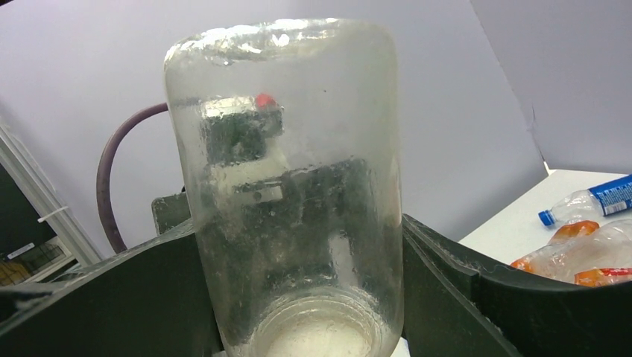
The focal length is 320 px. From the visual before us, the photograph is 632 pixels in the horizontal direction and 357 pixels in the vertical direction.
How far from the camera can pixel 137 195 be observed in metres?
0.660

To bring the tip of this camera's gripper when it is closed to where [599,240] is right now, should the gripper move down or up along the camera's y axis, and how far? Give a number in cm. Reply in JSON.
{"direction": "down", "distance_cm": 8.3}

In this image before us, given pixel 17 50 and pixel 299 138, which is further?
pixel 17 50

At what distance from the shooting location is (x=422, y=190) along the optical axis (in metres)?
0.803

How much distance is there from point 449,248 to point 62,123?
0.757 metres

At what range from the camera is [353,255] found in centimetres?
8.9

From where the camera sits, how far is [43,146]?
2.034 ft

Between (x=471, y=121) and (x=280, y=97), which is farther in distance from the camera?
(x=471, y=121)

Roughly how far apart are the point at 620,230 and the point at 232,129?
2.210 ft

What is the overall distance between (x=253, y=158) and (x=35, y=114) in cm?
75.3

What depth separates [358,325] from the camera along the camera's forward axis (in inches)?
3.55

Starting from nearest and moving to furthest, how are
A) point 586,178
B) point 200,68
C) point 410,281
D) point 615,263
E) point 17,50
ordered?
point 200,68 < point 410,281 < point 615,263 < point 17,50 < point 586,178

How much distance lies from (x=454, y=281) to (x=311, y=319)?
1.53 inches

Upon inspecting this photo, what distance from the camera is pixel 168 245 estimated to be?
97 mm

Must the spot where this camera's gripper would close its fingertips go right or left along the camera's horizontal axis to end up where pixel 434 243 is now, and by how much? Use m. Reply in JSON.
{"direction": "right", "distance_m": 0.041}

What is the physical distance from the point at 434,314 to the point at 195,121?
3.29 inches

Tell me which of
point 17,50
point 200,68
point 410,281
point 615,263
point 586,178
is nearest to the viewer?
point 200,68

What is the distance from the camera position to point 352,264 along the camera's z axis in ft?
0.292

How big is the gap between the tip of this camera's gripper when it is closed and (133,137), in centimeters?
62.2

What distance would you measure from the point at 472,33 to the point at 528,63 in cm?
14.9

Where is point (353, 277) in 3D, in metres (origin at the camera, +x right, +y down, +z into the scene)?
(0.011, 0.028, 0.089)

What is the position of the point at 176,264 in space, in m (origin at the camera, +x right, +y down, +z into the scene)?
(-0.039, 0.025, 0.092)

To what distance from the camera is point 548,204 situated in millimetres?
731

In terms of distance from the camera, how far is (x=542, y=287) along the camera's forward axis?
0.061 m

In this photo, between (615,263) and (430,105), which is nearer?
(615,263)

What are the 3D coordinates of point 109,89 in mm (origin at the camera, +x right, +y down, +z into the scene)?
(-403, -175, 633)

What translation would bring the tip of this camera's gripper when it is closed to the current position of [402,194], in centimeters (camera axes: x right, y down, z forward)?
(22.1, 2.2, 64.2)
